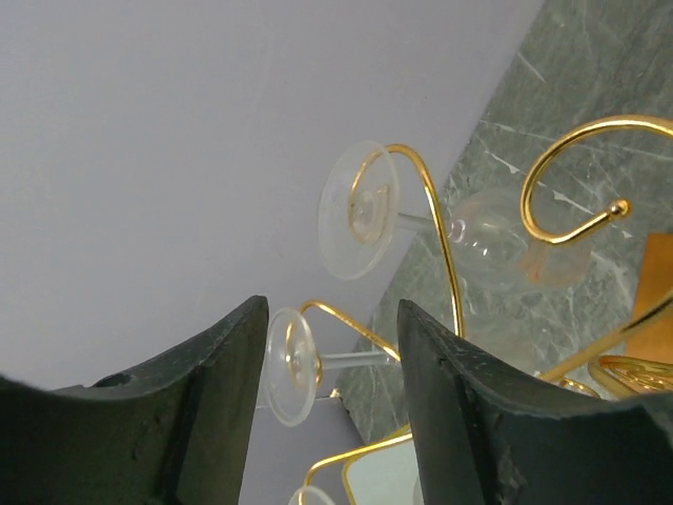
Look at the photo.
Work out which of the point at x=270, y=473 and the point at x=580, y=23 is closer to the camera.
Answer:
the point at x=580, y=23
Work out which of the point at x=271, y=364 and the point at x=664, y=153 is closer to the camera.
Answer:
the point at x=271, y=364
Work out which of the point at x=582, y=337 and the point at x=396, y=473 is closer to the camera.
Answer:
the point at x=582, y=337
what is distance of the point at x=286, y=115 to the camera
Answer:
45.2 cm
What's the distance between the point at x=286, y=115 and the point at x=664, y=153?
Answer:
37.6 cm
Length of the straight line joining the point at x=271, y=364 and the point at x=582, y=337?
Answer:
34.4 cm
